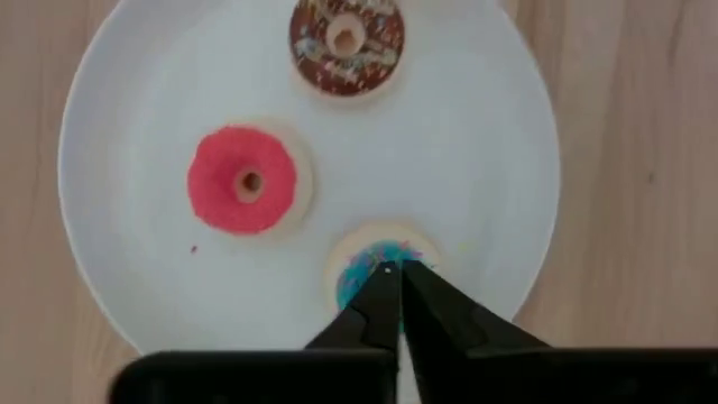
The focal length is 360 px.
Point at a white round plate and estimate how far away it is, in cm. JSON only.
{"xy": [122, 292], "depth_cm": 14.9}
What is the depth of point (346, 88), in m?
0.145
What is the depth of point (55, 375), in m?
0.171
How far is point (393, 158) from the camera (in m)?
0.155
